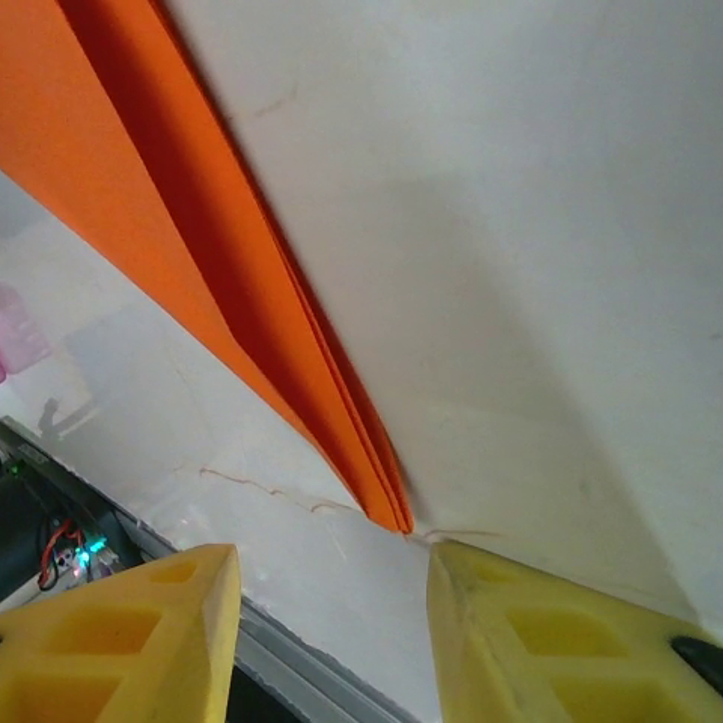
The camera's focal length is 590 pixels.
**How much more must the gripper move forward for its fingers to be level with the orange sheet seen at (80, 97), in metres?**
About 0.028 metres, forward only.

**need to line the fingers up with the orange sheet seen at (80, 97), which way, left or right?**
left

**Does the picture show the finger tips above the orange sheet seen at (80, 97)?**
No.

